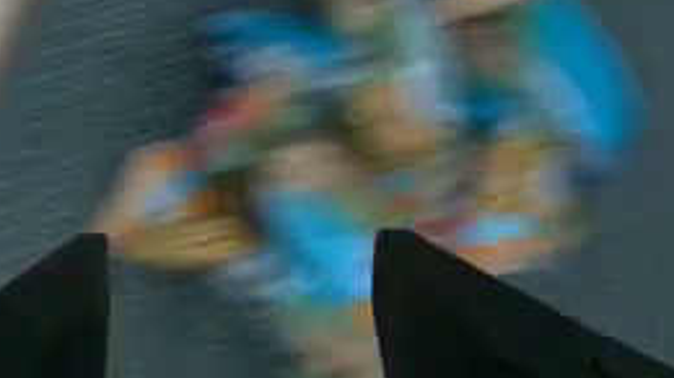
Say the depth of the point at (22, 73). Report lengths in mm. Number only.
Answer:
276
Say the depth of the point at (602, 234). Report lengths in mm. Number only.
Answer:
393
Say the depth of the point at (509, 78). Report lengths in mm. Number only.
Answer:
338
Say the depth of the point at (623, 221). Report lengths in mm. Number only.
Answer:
400
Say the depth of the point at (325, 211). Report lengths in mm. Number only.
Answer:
286
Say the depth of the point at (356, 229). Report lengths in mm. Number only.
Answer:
290
